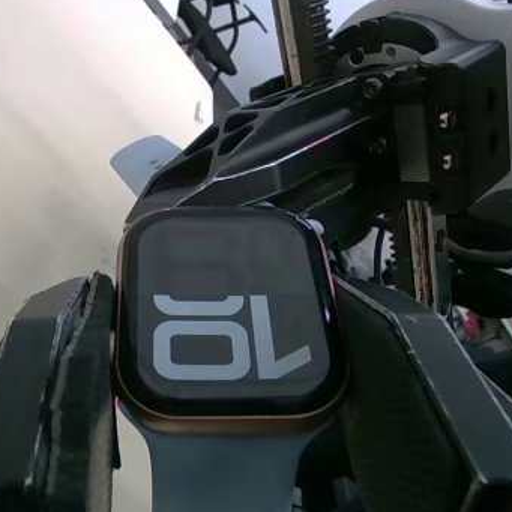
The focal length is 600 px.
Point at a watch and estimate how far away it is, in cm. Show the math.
Location: (227, 332)
Edges: (125, 411), (332, 411)
Apparent span = 332 − 125 = 207 px
Actual span ≈ 2.8 cm
Distance from the camera = focal length × actual span ÷ apparent span = 600 × 2.8 ÷ 207 = 8.1 cm
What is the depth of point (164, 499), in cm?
8.9
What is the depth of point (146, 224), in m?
0.100
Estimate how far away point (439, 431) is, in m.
0.061
